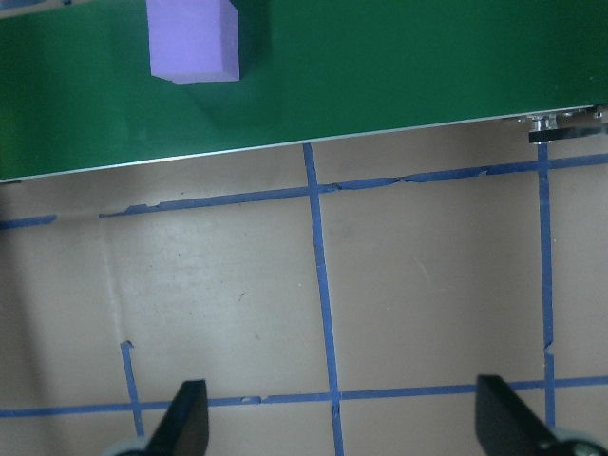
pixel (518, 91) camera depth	37.8 cm
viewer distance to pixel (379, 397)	51.0 cm
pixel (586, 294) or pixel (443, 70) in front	pixel (443, 70)
